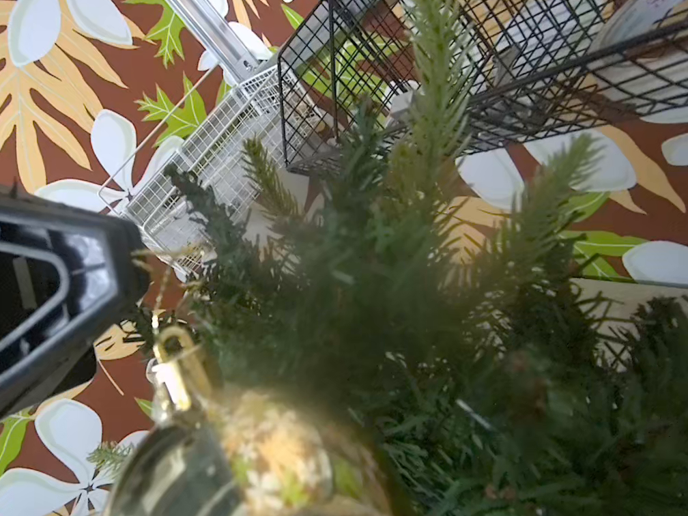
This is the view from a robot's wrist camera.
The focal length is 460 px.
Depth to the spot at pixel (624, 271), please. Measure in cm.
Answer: 56.5 centimetres.
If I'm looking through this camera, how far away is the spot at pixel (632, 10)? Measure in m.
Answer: 0.280 metres.
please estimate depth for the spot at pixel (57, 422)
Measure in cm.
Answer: 59.2 centimetres.
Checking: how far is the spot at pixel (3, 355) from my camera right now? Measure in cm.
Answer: 8.9 centimetres.
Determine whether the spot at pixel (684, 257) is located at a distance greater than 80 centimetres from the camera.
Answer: No.
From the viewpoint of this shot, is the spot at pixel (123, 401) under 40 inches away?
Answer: Yes.
